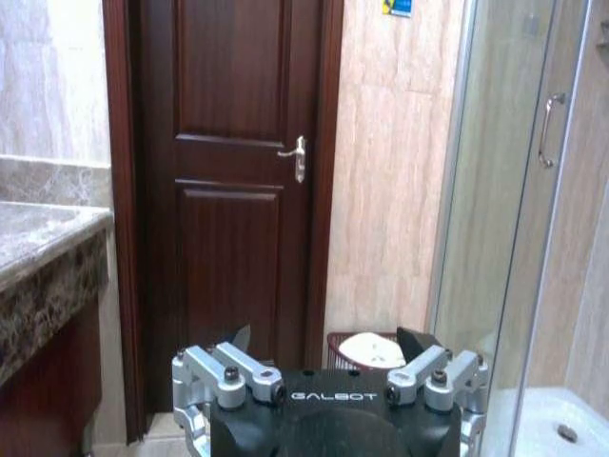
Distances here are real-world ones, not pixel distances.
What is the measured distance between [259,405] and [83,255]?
1.146m

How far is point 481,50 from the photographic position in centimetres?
126.1

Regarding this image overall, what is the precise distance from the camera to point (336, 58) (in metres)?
1.228

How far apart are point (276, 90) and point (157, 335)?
3.236ft

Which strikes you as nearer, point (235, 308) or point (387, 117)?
point (387, 117)

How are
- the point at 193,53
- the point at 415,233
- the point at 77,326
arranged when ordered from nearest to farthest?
the point at 77,326
the point at 193,53
the point at 415,233

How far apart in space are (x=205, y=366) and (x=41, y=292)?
0.949 meters

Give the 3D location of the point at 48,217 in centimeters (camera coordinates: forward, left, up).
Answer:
(106.0, 89.9, 3.8)

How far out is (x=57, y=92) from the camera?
44.52 inches

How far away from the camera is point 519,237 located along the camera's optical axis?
1.042 m

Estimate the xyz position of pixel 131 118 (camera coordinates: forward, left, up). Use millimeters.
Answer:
(1174, 675, 324)

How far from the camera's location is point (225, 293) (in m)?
1.441

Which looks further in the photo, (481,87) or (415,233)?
(415,233)

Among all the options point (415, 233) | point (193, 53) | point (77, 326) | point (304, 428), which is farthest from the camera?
point (415, 233)

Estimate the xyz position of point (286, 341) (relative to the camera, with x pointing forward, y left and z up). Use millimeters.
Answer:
(1530, 110, -402)

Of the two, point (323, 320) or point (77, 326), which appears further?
point (323, 320)

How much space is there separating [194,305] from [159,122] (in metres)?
0.616

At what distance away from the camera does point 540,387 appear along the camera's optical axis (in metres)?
1.705

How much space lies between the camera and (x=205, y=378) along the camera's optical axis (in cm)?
15.0

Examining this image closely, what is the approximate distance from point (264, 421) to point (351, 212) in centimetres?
125.8

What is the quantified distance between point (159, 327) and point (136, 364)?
14.7 cm

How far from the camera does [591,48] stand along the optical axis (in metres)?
1.422

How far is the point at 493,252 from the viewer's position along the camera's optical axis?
115.0 cm
